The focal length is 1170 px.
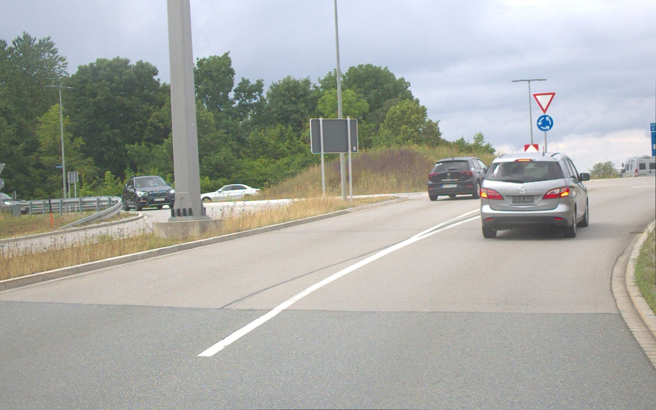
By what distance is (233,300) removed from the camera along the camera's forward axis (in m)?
13.7

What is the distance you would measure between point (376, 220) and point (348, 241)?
22.8 ft

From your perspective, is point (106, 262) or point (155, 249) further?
point (155, 249)

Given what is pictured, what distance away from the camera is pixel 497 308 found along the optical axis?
1284 cm

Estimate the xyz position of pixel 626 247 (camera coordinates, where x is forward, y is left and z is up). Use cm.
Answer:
(2027, -521, -80)

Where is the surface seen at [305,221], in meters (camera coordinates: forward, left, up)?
(28.34, 0.48, -0.51)

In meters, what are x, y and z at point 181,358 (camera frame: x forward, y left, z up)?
(9.71, 1.20, -1.30)

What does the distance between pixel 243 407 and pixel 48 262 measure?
935 cm

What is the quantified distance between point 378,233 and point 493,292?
10596 millimetres

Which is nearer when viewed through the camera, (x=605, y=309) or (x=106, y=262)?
(x=605, y=309)

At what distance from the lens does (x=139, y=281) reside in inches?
623

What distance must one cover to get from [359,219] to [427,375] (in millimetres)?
21438

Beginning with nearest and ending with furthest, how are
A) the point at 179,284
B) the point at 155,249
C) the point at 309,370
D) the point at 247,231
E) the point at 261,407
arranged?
the point at 261,407, the point at 309,370, the point at 179,284, the point at 155,249, the point at 247,231

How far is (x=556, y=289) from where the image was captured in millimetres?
14611

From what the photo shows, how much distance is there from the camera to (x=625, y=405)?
7861 mm

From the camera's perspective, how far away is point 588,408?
776cm

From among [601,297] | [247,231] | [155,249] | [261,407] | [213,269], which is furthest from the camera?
[247,231]

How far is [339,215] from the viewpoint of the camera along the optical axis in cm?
3101

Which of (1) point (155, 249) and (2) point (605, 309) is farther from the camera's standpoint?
(1) point (155, 249)

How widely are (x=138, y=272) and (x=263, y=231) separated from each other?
8.21 meters

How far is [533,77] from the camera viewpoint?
40.6m

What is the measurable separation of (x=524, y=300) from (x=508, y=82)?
28.3 metres

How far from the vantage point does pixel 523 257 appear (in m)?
18.7
